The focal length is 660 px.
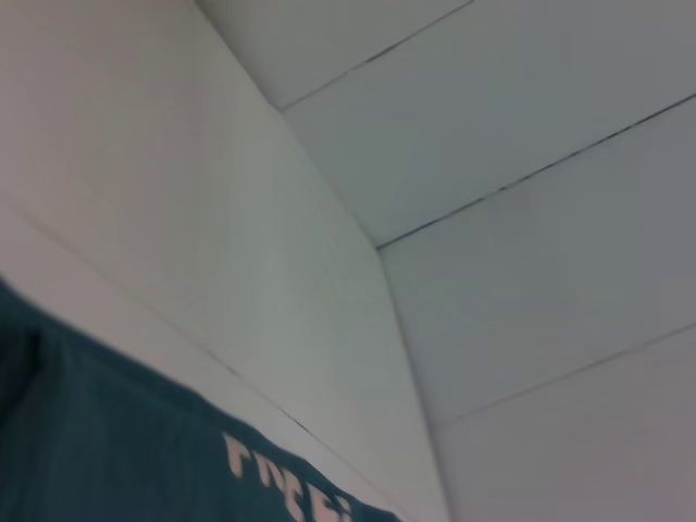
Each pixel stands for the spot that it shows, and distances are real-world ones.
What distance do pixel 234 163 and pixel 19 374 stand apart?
45.9 centimetres

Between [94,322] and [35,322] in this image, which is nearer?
[35,322]

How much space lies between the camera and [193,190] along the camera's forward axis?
566 millimetres

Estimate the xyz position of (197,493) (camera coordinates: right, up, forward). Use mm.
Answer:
(-72, -115, 335)

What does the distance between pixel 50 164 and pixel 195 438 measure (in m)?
0.18

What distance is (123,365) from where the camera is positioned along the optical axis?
362 mm

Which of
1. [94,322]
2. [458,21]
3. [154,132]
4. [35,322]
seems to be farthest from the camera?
[458,21]

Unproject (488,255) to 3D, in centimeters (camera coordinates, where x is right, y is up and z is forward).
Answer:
(25.2, 1.7, 112.6)

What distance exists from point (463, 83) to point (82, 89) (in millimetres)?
669

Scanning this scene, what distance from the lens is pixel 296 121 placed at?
3.293 ft

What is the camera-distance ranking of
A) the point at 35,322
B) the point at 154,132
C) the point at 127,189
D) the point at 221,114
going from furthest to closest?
the point at 221,114, the point at 154,132, the point at 127,189, the point at 35,322

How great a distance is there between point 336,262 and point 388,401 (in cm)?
20.1

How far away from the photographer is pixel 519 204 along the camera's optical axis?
1.14 meters

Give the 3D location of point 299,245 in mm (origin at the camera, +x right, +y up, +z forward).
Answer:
(-49, 24, 792)

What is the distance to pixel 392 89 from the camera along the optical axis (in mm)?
994

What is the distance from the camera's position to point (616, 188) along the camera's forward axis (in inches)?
41.96

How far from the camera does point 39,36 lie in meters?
0.45

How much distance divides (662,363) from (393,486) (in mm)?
426

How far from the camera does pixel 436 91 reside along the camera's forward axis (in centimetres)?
101.0

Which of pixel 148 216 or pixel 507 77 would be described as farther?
pixel 507 77

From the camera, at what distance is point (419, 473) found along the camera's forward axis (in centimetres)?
87.5

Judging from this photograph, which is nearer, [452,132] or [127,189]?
[127,189]

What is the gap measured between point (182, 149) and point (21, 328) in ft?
1.07
